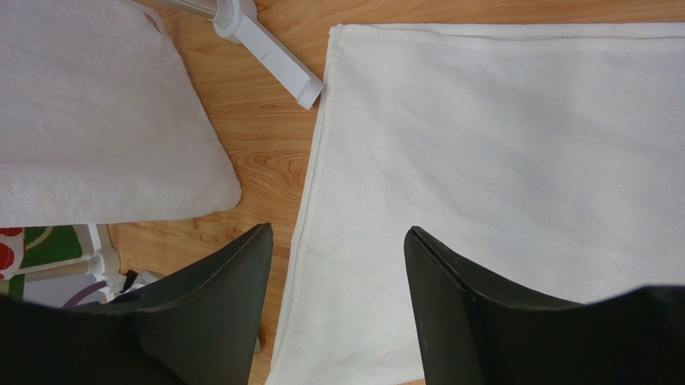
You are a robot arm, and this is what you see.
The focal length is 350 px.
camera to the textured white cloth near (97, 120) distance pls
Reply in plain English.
I'd say 36.1 cm.
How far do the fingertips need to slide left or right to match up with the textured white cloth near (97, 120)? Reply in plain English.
Should be 25.5 cm to the left.
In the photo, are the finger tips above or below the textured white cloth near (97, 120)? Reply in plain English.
The finger tips appear below the textured white cloth near (97, 120) in the photo.
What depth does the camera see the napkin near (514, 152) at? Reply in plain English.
Depth: 27.4 cm.
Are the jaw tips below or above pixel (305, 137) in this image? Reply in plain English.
The jaw tips appear below pixel (305, 137) in the image.
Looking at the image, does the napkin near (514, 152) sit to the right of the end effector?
Yep.
